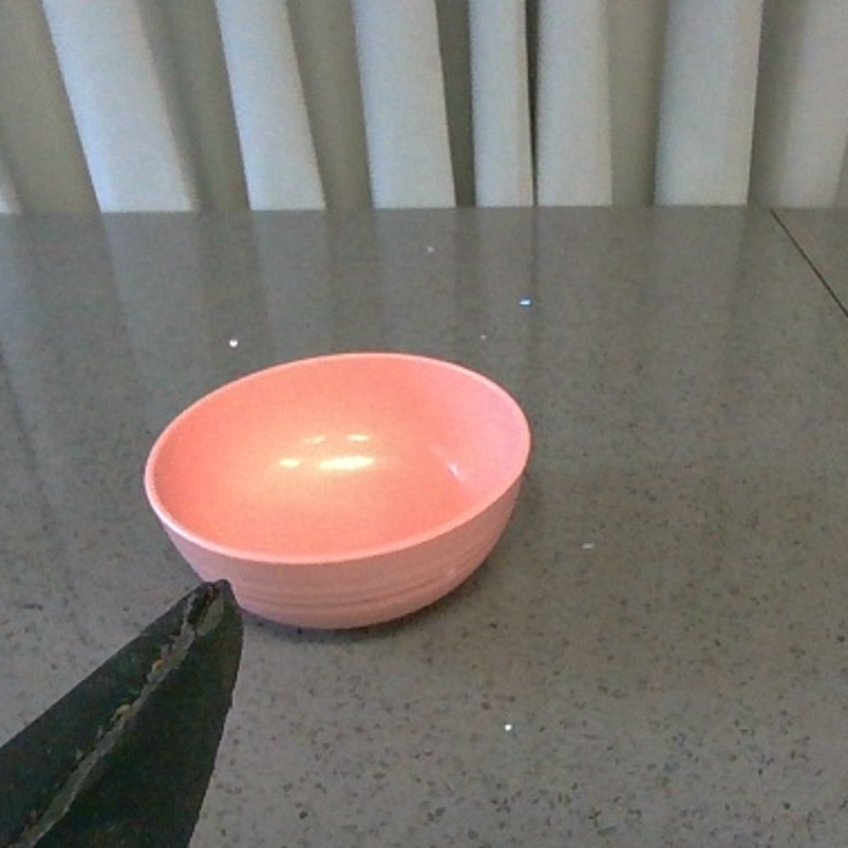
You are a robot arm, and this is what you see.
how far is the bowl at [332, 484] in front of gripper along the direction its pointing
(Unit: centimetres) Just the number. 23.3
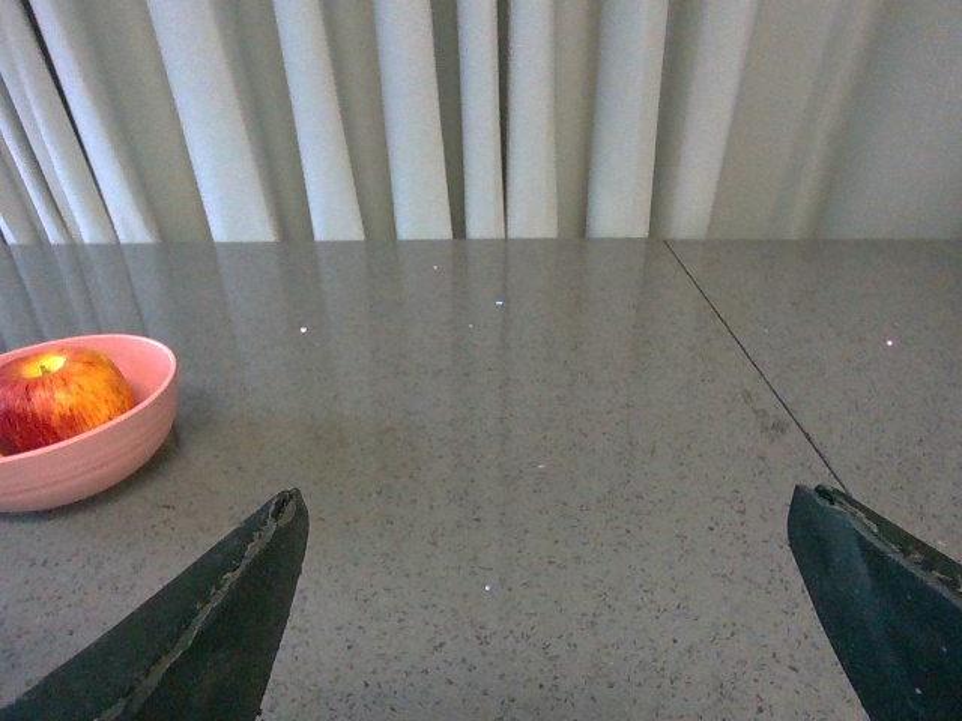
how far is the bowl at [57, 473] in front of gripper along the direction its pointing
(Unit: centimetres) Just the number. 15.1
